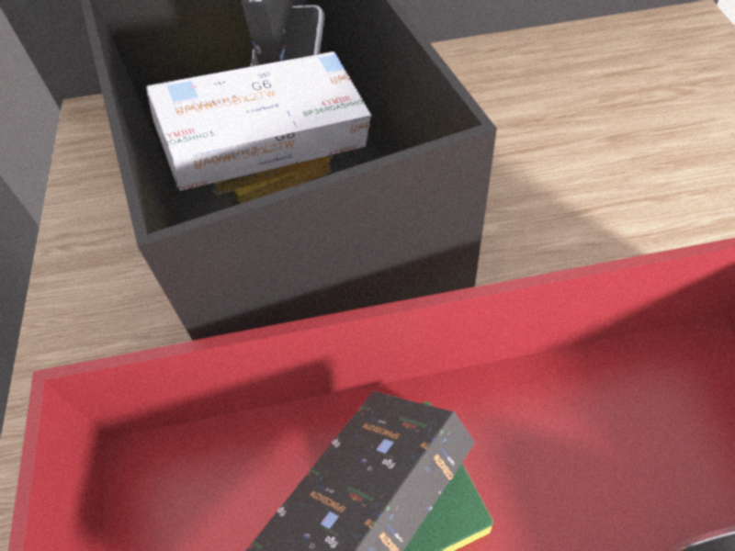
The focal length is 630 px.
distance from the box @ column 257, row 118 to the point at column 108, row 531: 35.7 cm
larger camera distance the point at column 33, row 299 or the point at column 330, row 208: the point at column 33, row 299
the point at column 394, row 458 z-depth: 43.7 cm
